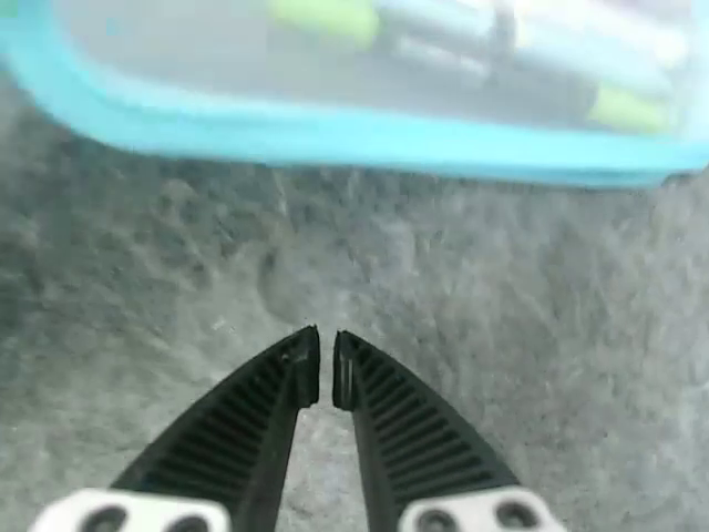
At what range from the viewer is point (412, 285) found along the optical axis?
0.565ft

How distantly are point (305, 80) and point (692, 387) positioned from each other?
0.585 ft

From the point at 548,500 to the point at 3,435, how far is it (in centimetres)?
17.9

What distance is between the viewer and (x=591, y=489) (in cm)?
17.8

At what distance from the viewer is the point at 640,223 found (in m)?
0.19

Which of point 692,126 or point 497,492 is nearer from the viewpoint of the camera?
point 497,492

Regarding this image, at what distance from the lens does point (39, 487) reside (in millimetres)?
153

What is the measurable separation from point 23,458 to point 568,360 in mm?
181

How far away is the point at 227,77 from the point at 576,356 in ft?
0.50

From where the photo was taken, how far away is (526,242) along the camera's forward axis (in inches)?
7.04

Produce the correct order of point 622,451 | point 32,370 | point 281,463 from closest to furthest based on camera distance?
point 281,463, point 32,370, point 622,451

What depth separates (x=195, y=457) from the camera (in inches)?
3.42

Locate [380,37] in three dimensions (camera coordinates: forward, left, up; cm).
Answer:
(17.2, -0.5, 7.9)

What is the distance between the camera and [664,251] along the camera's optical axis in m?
0.19

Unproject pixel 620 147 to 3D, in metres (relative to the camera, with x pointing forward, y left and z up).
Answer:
(0.184, -0.094, 0.044)

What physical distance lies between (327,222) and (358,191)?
0.01 m

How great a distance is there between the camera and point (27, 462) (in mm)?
153

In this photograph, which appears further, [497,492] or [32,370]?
[32,370]

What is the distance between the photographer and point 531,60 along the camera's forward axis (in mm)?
183

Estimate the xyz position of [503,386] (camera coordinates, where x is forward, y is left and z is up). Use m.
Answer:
(0.175, -0.049, -0.042)

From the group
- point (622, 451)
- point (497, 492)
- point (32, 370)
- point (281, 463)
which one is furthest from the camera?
point (622, 451)

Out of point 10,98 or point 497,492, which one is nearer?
point 497,492

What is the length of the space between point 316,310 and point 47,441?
0.300 feet
